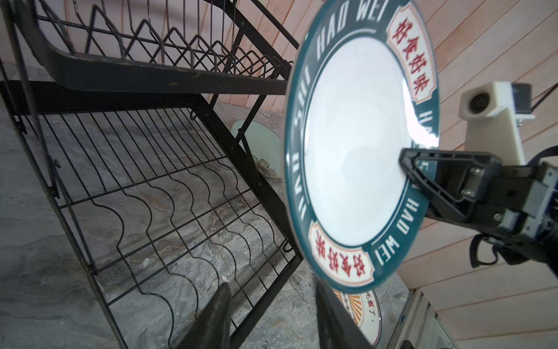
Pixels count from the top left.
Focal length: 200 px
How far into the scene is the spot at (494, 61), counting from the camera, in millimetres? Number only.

482

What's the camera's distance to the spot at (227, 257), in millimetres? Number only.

341

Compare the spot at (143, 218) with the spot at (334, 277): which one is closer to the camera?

spot at (334, 277)

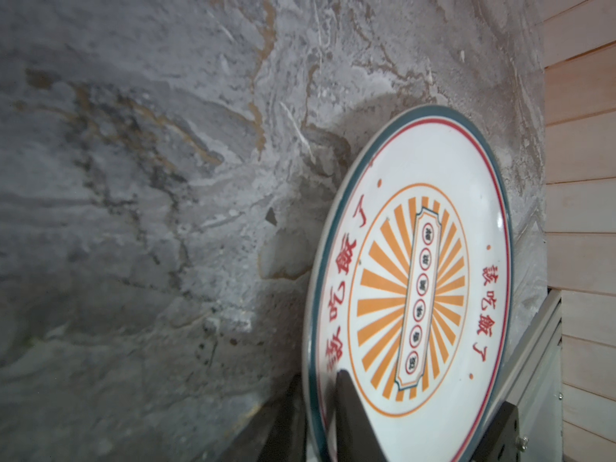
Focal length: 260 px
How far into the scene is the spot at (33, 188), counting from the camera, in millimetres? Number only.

59

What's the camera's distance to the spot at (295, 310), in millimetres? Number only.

96

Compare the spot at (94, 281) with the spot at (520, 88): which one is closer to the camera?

spot at (94, 281)

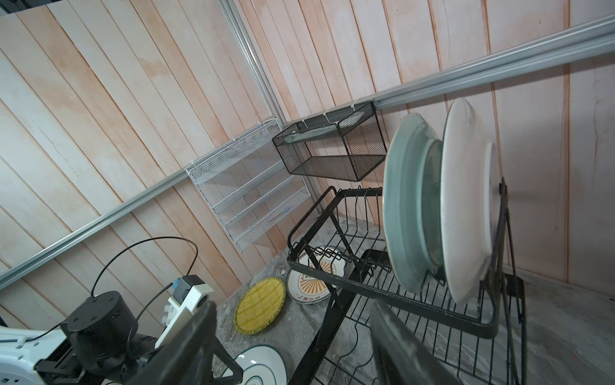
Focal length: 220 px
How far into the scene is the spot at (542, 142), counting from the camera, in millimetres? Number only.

331

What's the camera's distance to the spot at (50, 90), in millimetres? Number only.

564

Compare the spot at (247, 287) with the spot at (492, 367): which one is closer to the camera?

spot at (492, 367)

